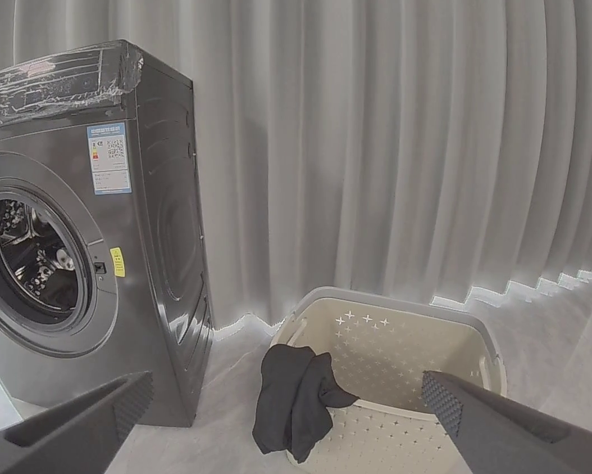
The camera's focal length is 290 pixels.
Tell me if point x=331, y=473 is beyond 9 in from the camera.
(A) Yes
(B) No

(A)

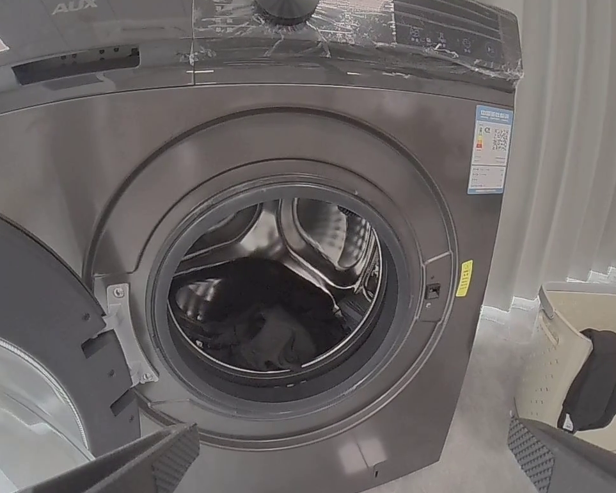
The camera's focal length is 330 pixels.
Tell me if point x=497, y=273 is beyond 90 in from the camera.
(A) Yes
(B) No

(B)

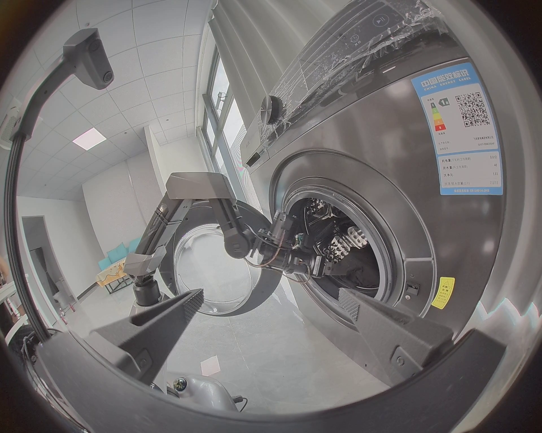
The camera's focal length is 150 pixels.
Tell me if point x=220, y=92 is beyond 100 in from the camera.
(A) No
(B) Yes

(A)

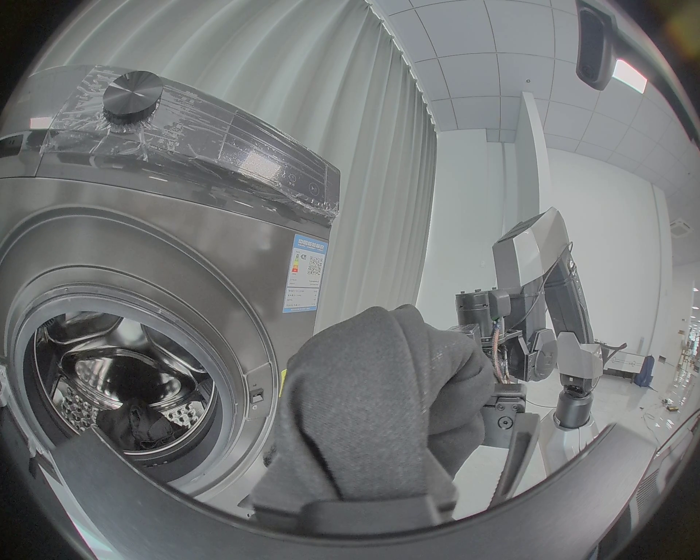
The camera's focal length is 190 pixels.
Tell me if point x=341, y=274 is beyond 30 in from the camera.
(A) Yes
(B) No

(A)

